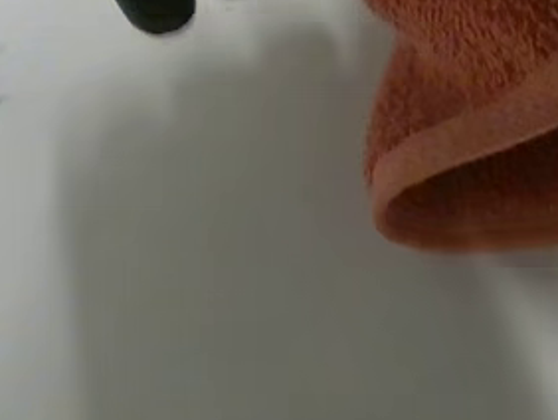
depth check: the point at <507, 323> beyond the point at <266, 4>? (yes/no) No
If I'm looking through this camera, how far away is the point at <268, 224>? 16.3 cm
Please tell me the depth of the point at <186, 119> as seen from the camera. 18.9 cm
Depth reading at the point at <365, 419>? 13.4 cm
